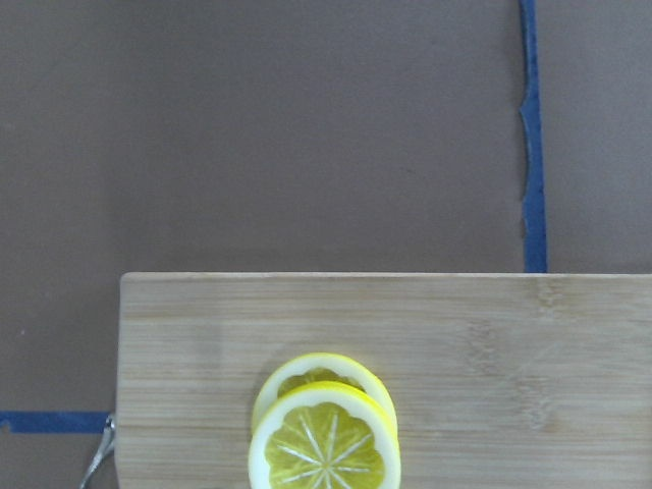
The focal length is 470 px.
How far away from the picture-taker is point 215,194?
226 mm

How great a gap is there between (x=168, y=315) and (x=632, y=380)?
19.7 cm

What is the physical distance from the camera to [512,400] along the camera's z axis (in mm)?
194

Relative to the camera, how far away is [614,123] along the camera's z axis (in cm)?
21.7

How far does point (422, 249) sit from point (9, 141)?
209mm

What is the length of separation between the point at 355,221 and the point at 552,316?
0.308 feet

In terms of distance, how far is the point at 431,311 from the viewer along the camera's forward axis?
0.199 meters

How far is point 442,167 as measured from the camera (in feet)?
0.723

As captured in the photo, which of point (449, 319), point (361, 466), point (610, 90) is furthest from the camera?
point (610, 90)

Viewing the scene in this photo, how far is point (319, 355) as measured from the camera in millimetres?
192

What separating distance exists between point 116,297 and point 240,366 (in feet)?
0.238

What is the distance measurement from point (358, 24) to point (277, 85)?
0.159ft

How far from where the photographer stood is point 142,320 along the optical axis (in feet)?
0.679

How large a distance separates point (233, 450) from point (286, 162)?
0.429 ft

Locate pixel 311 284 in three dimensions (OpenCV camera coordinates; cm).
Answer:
(-0.7, 1.8, 20.3)

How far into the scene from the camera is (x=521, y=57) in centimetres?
22.2

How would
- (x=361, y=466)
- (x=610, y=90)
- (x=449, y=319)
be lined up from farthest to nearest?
(x=610, y=90) > (x=449, y=319) > (x=361, y=466)

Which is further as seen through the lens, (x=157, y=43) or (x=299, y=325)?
(x=157, y=43)

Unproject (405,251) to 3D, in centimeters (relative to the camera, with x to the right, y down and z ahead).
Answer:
(3.7, 0.4, 21.9)

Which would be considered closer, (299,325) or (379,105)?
(299,325)

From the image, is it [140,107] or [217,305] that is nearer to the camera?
[217,305]

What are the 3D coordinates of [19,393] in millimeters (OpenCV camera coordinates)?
(-147, 72, 224)

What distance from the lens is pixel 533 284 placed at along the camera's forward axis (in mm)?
198
